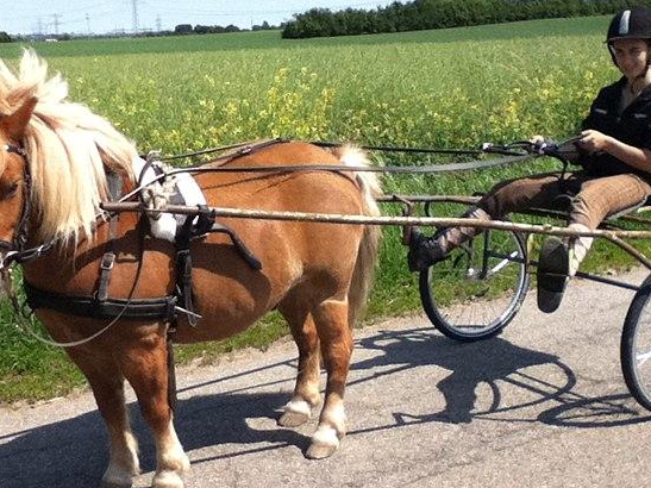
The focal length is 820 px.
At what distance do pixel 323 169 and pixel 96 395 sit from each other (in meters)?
1.51

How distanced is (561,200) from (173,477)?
272 centimetres

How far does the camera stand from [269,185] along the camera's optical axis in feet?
12.9

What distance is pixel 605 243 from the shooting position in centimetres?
773

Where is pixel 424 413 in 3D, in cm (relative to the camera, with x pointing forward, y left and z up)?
(456, -54, -94)

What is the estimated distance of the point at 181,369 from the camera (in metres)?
5.17

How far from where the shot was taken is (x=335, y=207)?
403cm

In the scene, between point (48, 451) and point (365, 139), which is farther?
point (365, 139)

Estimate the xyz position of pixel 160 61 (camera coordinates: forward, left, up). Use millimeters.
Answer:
(28813, 5807, 6412)

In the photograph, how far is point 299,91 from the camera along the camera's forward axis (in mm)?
12882

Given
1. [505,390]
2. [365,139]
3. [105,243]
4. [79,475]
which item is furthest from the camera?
[365,139]

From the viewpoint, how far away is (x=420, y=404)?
4.69 meters

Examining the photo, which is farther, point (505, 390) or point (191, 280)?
point (505, 390)

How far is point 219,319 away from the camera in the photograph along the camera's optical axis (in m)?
3.73

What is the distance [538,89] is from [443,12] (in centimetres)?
5235

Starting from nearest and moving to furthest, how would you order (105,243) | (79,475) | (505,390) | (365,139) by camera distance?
(105,243), (79,475), (505,390), (365,139)

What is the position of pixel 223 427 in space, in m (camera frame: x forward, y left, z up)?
(4.41, 0.55, -0.99)

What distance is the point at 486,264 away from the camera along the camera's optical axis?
529cm

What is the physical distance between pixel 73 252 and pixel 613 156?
3036 mm

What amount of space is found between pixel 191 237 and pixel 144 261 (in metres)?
0.22

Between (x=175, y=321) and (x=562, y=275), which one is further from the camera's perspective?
(x=562, y=275)

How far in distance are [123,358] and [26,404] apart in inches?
59.2

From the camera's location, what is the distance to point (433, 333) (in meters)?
5.89
